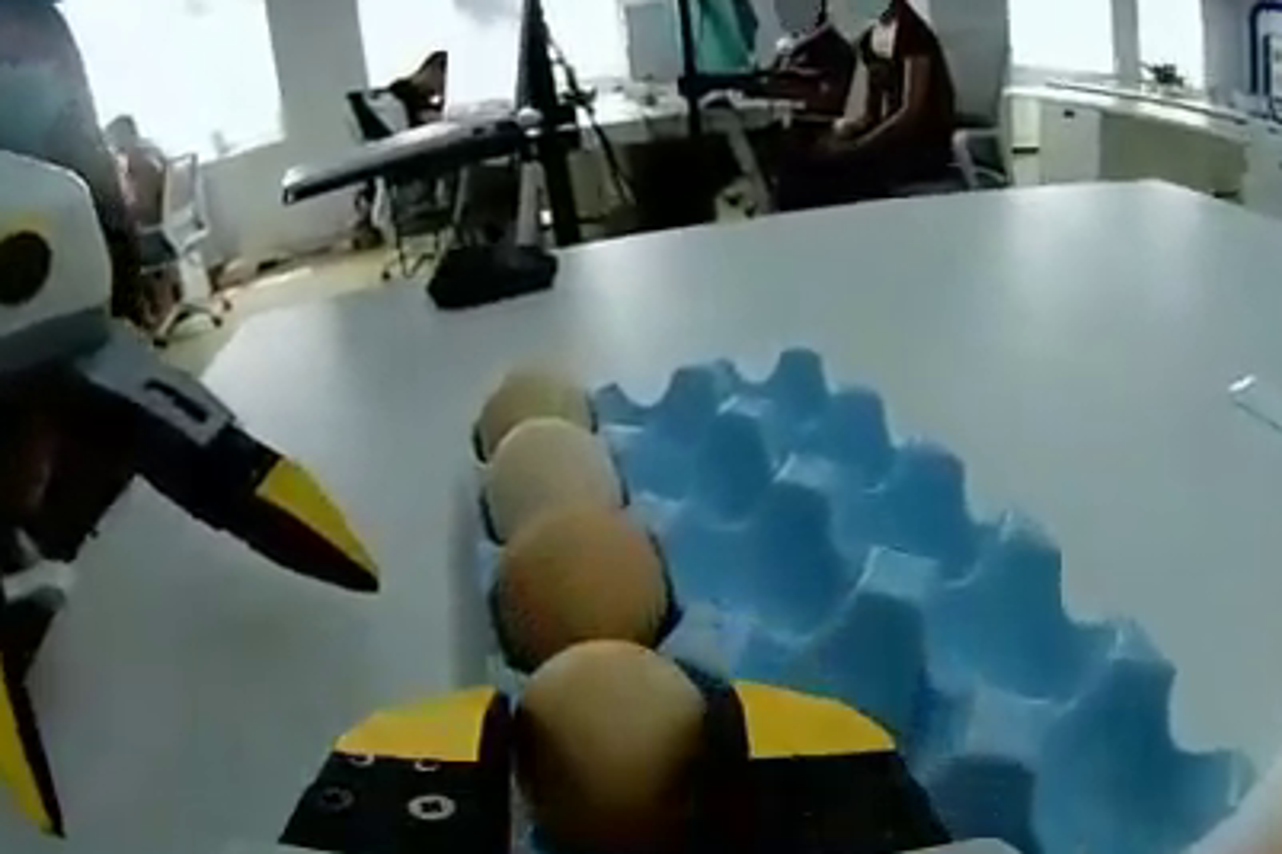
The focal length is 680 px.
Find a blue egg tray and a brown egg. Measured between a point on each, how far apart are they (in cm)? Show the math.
Blue egg tray: pixel (832, 561), depth ≈ 16.5 cm
Brown egg: pixel (532, 391), depth ≈ 23.3 cm
Offset in the image plane ≈ 9.5 cm
Depth offset = 23.3 - 16.5 = 6.8 cm
Total distance = √(offset in the image plane² + depth offset²) = √(9.5² + 6.8²) = 11.7 cm
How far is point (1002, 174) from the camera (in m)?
1.902
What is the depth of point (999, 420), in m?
0.266
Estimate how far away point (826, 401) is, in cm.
24.1
